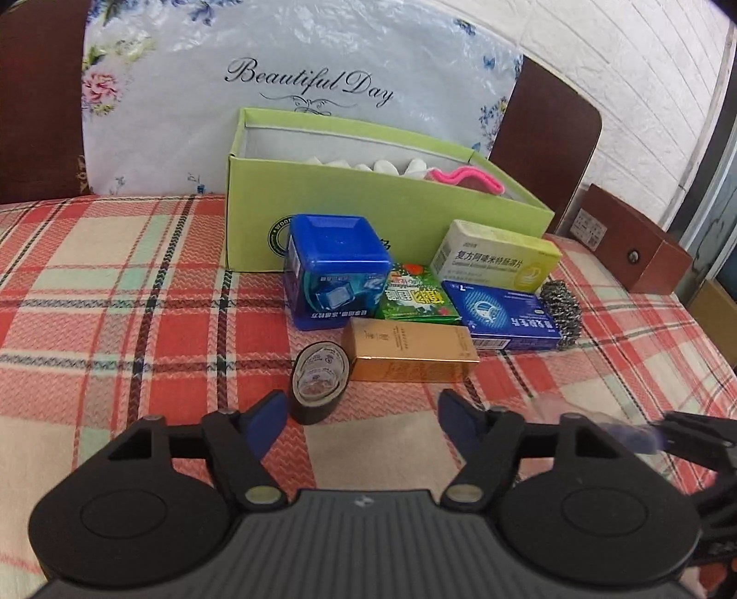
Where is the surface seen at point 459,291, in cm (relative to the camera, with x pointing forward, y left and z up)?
(26.9, -7.8, 1.6)

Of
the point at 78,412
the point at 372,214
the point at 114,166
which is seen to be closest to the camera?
the point at 78,412

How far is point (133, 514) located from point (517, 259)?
298 millimetres

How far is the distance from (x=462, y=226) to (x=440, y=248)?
30mm

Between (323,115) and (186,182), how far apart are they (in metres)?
0.164

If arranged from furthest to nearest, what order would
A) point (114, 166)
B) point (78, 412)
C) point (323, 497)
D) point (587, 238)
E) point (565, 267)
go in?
1. point (587, 238)
2. point (565, 267)
3. point (114, 166)
4. point (78, 412)
5. point (323, 497)

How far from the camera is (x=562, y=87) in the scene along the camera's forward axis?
34.4 cm

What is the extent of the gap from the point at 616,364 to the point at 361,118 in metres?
0.389

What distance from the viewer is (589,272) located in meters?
0.441

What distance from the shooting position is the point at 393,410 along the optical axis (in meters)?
0.194

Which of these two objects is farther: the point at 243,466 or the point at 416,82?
the point at 416,82

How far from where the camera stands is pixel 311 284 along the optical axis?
19.1cm

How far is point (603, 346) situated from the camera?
1.036 ft

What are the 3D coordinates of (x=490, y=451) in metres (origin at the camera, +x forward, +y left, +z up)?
(0.075, -0.032, -0.034)

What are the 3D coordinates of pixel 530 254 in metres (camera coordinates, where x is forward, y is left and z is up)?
(0.270, -0.146, 0.050)

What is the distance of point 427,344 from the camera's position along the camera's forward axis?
0.687 ft

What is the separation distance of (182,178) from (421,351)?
0.309m

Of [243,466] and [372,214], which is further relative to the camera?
[372,214]

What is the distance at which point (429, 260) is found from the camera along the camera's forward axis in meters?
0.282

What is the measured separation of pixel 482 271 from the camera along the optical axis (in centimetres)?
27.5

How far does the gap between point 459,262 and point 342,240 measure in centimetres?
10.6

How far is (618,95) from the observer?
379 mm

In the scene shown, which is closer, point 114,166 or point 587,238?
point 114,166
